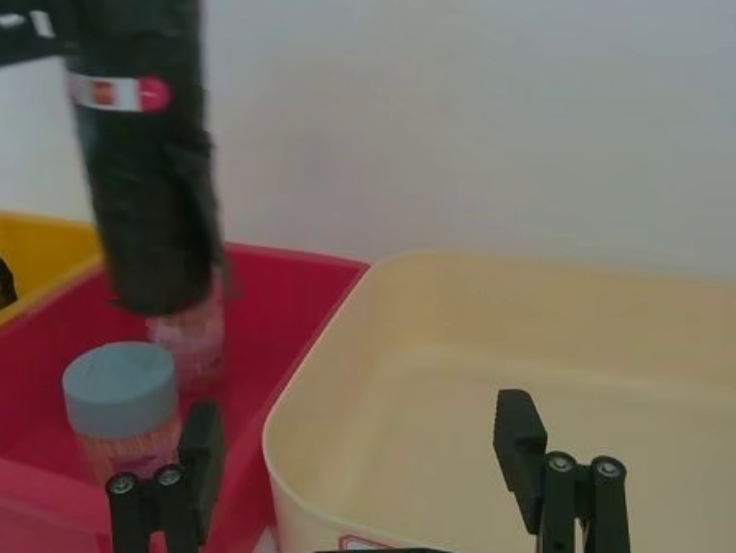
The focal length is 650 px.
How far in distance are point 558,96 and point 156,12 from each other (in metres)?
0.29

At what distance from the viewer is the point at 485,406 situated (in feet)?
1.35

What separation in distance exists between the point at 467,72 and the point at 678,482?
10.86 inches

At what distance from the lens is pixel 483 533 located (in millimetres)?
321

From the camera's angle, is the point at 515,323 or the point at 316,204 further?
the point at 316,204

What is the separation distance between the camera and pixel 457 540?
0.32 m

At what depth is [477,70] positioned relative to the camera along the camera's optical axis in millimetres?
432

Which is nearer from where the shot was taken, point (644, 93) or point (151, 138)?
point (151, 138)

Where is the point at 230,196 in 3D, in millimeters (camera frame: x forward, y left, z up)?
(543, 116, 68)

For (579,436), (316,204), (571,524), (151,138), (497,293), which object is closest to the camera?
(571,524)

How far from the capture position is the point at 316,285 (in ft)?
1.46

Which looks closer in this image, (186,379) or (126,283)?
(126,283)

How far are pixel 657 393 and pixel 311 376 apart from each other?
0.24 m

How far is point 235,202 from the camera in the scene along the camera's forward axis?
54.5cm

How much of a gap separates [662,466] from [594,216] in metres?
0.17

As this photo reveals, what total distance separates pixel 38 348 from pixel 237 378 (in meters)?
0.12

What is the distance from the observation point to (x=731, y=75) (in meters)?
0.39

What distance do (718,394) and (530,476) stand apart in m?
0.32

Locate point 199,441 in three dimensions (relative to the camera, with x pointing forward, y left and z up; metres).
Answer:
(0.154, 0.041, -0.040)

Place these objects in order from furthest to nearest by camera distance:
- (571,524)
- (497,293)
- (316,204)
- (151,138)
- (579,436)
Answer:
(316,204)
(497,293)
(579,436)
(151,138)
(571,524)

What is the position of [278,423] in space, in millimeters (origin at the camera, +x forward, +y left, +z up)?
(279, 39, -63)

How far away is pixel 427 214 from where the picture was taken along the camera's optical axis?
49.7cm

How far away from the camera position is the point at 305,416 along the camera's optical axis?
314 mm
